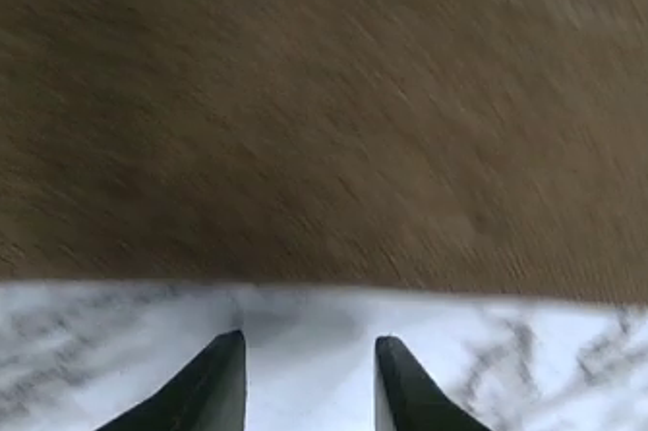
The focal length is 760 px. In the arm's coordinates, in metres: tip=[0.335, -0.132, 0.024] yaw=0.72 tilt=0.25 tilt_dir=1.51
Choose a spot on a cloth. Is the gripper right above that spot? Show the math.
Cloth: at (604, 43)
Going straight down, the gripper lands at: (303, 327)
Error right in the image ≈ 0.046 m
Error up in the image ≈ 0.063 m
Image right, in the arm's axes = (cos(yaw), sin(yaw)) = (cos(0.72), sin(0.72)) = (0.752, 0.659)
Image up, in the arm's axes = (-sin(yaw), cos(yaw)) = (-0.659, 0.752)
Move = error right × image right + error up × image up = 0.046 × (0.752, 0.659) + 0.063 × (-0.659, 0.752) = (-0.007, 0.078) m
New position = tip + move = (0.335, -0.132) + (-0.007, 0.078) = (0.328, -0.054) m
Length of the move = √((-0.007)² + 0.078²) = 0.078 m
Lined up (within 0.02 m)? 0.078 ≥ 0.02, so no
